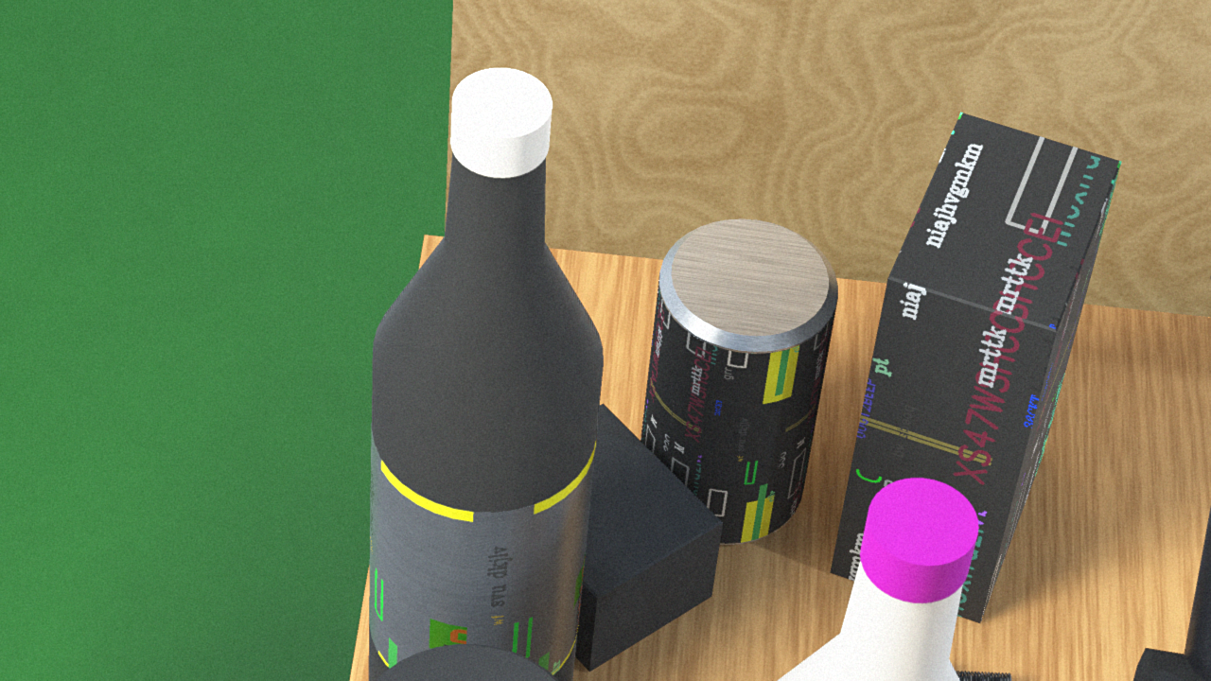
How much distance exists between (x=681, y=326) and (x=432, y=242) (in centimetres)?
20.9

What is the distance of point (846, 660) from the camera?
876mm

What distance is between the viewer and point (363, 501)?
209.4 cm

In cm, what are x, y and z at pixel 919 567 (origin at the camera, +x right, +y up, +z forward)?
(8.4, -6.0, 82.9)

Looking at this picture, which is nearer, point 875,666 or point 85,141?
point 875,666

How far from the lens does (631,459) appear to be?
1.174 m

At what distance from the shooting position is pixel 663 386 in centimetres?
115.9

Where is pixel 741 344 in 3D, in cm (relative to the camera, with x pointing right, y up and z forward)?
(4.9, -0.2, 112.0)

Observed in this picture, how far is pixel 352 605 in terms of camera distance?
80.16 inches

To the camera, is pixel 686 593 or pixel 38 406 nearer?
pixel 686 593

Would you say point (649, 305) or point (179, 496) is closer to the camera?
point (649, 305)

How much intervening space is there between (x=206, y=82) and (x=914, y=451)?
130.4 cm

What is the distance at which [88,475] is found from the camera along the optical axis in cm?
209.4

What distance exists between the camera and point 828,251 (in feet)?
5.237

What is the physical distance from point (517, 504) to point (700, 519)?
15.0 cm

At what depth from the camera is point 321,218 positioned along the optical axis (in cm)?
226.4

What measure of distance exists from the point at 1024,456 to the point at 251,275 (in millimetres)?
1181

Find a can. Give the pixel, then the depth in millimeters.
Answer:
[740, 369], 1127 millimeters
